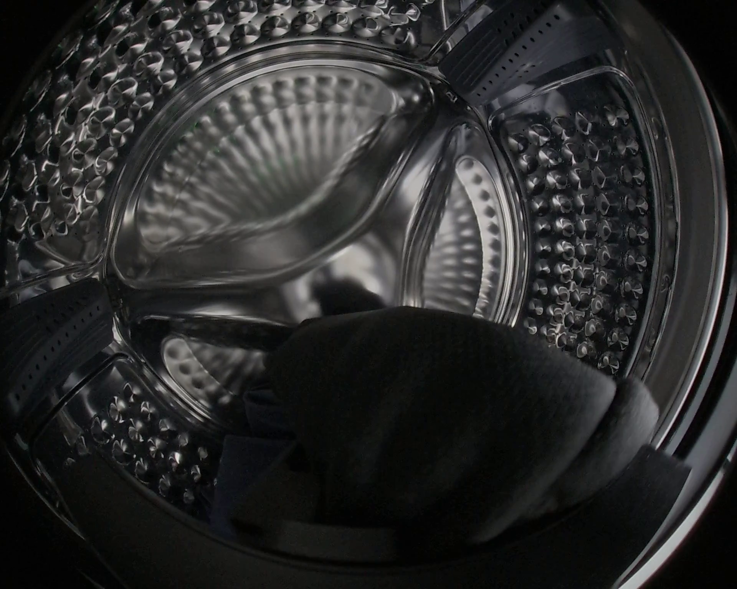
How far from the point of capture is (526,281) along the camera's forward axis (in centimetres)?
22.6

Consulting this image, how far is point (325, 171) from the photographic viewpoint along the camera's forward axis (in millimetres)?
148

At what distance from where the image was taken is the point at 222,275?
5.76 inches

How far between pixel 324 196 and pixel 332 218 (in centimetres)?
2.0

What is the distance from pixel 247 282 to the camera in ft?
0.49

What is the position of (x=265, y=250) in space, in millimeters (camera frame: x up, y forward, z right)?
(35, 148, -82)

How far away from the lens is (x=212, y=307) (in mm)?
148

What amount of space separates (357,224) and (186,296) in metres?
0.17

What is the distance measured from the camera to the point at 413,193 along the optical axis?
164 mm

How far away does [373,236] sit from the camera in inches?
6.30

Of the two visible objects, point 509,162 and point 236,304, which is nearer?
point 236,304

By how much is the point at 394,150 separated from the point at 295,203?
10.1 cm

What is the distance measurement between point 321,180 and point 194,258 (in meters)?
0.13

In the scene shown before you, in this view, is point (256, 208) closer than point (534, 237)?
Yes

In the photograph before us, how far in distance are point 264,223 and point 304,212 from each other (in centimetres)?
3.4

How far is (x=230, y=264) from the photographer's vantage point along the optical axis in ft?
0.48

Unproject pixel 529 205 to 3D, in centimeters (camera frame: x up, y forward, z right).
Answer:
(11.2, 19.6, 20.3)

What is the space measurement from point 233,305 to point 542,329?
0.34m

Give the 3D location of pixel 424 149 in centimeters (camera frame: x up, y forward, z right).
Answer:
(13.9, 16.1, 5.4)

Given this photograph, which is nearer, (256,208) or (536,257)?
(256,208)

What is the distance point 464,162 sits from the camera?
0.607 feet
